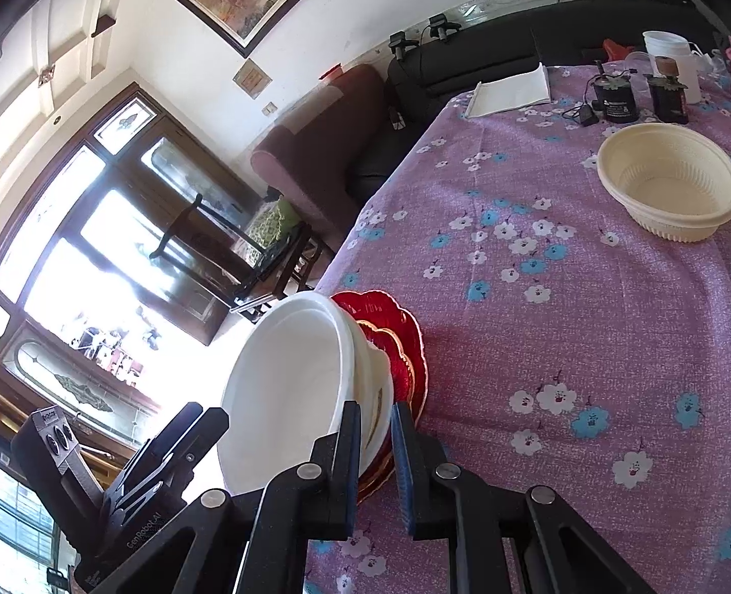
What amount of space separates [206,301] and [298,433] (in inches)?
122.29

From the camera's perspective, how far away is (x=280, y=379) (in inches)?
8.43

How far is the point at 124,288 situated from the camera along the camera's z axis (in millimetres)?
2302

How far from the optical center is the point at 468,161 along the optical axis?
1.320ft

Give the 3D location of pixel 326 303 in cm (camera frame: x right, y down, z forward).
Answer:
(-2.4, 0.4, 18.7)

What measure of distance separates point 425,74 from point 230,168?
2.517 metres

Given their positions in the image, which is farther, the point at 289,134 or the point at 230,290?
the point at 230,290

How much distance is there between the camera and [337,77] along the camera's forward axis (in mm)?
1434

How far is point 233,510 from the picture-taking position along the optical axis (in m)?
0.061

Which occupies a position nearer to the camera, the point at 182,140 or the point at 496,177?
the point at 496,177

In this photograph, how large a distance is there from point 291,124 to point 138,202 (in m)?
2.111

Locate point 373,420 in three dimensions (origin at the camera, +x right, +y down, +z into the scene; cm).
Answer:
(0.4, 6.6, 15.8)

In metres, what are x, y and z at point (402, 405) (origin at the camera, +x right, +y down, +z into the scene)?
(0.014, 0.040, 0.111)

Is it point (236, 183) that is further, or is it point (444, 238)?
point (236, 183)

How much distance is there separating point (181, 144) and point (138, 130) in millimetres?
548

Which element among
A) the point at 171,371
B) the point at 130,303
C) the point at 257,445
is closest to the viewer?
the point at 257,445

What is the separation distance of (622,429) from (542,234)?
0.183 m

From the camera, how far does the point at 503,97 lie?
0.473 meters

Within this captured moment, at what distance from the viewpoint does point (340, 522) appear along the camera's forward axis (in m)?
0.060

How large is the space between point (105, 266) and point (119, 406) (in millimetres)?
1291

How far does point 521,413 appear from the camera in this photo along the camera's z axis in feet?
0.563

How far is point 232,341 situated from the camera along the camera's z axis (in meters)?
2.449

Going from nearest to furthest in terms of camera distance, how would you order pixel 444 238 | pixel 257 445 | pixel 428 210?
pixel 257 445
pixel 444 238
pixel 428 210
